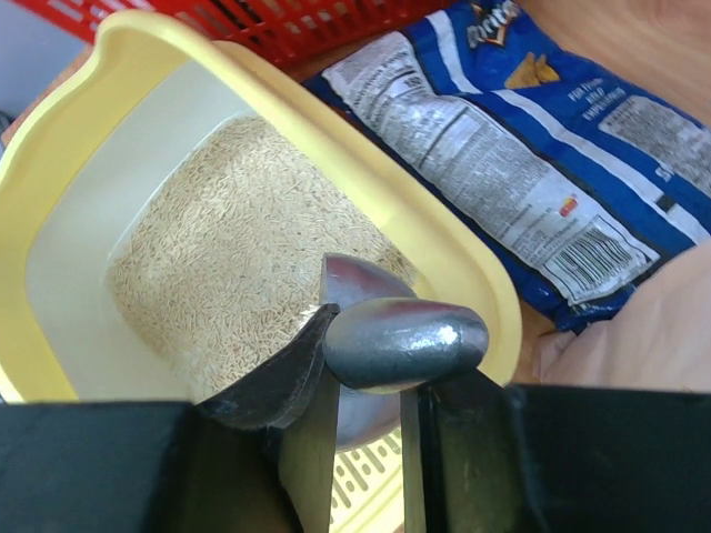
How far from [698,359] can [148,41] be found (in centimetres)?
36.9

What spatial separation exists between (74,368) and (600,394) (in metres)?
0.409

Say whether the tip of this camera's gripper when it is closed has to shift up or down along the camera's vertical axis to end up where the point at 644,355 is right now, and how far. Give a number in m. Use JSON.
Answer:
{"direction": "down", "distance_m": 0.025}

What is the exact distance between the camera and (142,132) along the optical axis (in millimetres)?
405

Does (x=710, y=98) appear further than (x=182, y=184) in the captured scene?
No

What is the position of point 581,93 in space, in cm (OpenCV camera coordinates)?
(14.8, -11.3, 30.5)

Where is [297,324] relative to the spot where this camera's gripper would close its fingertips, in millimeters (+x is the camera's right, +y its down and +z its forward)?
(-44, 29, 232)

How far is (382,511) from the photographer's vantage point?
0.807 feet

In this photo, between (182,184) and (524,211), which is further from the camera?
(182,184)

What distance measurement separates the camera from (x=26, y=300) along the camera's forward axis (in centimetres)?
37.3

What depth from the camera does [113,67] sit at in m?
0.332

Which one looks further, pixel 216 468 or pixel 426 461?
pixel 426 461

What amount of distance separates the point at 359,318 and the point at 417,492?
0.034 metres

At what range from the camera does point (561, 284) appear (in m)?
0.294

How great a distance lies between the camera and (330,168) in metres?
0.260

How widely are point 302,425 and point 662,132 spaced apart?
30.8cm

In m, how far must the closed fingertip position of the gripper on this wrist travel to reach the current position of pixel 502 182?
0.178

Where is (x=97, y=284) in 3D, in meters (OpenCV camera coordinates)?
(-0.239, 0.017, 0.446)

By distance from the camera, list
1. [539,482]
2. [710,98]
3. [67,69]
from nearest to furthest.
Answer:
[539,482] < [710,98] < [67,69]

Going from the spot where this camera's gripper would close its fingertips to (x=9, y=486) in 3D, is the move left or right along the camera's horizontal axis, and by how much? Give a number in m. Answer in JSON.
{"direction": "left", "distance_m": 0.020}

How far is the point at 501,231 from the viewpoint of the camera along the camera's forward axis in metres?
0.301

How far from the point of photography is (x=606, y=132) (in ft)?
0.944

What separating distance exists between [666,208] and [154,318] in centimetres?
40.2

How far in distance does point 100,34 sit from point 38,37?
1.205 feet

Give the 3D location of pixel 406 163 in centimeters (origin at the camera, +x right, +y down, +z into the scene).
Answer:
(3.5, -7.0, 32.4)

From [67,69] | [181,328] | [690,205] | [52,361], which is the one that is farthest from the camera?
[67,69]

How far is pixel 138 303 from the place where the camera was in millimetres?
440
